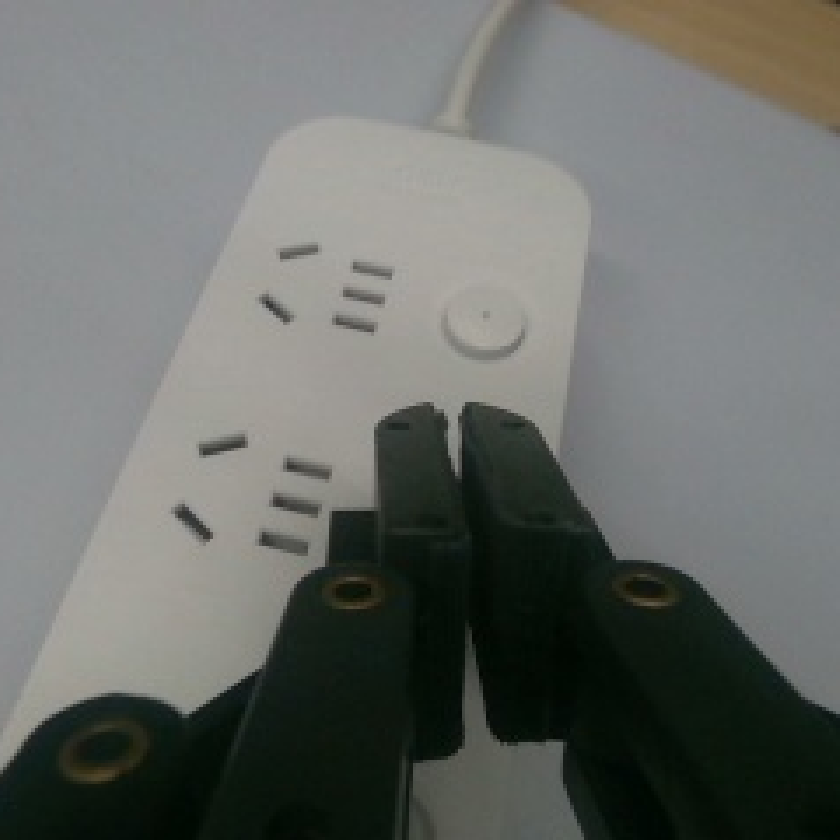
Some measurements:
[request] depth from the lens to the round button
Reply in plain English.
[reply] The image puts the round button at a depth of 5.3in.
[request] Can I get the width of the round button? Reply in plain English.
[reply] The round button is approximately 0.6in in width.
